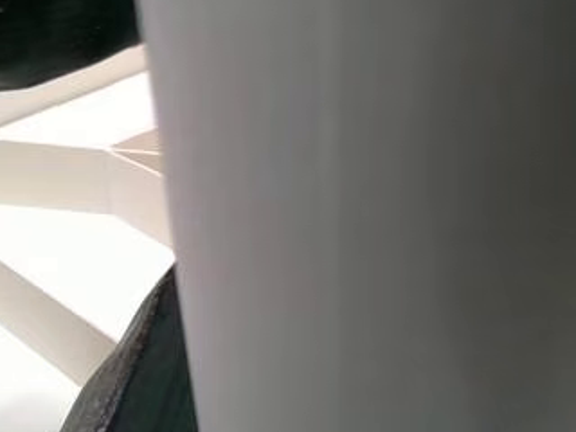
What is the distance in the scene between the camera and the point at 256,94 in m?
0.050

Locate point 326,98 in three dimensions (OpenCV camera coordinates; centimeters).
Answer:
(0.3, -0.8, 4.7)

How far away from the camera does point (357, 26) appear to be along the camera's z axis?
44mm

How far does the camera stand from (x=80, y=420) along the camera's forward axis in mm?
68

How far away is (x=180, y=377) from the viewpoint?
66 mm

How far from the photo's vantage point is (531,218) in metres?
0.047

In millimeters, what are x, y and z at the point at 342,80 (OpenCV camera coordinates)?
(4, -9, 46)

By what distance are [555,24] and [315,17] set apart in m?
0.015

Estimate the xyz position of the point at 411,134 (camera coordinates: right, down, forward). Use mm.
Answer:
(8, -5, 46)

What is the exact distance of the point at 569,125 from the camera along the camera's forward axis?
0.044 m

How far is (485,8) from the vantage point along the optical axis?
0.042 metres

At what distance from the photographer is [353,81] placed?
0.046m

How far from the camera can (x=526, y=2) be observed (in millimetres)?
41
